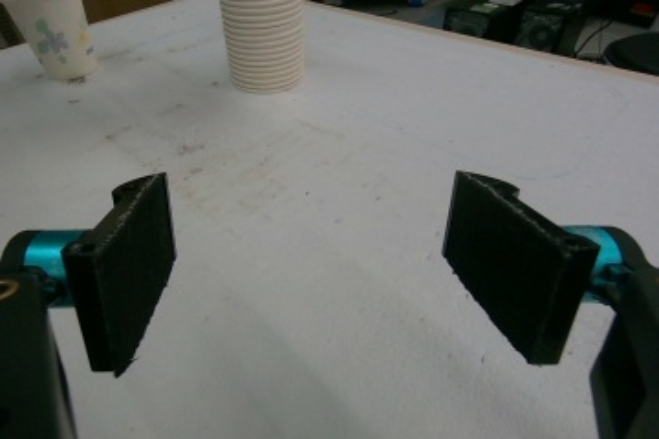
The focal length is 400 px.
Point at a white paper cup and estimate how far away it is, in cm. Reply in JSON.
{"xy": [50, 21], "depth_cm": 38.1}
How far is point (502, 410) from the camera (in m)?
0.153
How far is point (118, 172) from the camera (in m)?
0.288
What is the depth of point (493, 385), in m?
0.160
